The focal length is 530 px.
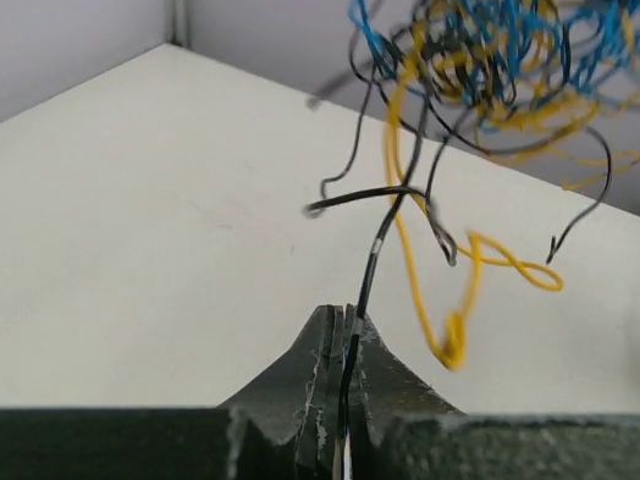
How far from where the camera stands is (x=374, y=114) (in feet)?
2.30

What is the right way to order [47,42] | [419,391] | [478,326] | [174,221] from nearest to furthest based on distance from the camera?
[419,391], [478,326], [174,221], [47,42]

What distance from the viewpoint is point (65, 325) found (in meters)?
0.40

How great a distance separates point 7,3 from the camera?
1.854ft

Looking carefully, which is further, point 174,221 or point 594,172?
point 594,172

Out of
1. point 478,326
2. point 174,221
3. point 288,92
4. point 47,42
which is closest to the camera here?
point 478,326

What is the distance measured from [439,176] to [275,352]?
316mm

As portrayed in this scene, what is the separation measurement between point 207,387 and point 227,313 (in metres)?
0.07

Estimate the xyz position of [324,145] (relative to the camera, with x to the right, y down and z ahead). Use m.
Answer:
(0.006, -0.110, 0.626)

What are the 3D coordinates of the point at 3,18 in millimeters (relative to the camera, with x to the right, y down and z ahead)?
(-326, -228, 566)

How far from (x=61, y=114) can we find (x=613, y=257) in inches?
24.53

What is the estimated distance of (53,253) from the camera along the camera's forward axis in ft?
1.47

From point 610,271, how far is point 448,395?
0.26 metres

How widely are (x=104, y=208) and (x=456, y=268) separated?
33.3cm

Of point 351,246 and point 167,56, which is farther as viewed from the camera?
point 167,56

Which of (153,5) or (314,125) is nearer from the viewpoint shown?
(314,125)

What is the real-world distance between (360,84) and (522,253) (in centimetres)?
33.4

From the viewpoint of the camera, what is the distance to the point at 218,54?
0.79m

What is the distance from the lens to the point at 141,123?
0.61m

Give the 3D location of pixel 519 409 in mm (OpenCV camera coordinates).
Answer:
(154, 131, 396)

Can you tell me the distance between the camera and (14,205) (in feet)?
1.58

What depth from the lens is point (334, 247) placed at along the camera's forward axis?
0.50m

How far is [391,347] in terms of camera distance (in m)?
0.42
